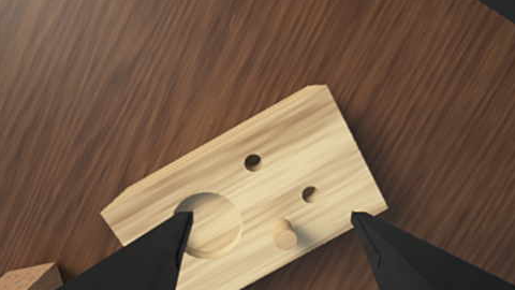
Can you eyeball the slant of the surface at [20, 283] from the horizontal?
90°
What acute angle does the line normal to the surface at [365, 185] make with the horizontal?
90°
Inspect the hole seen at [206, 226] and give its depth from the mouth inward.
0.009 metres
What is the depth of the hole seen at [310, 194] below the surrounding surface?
0.011 metres
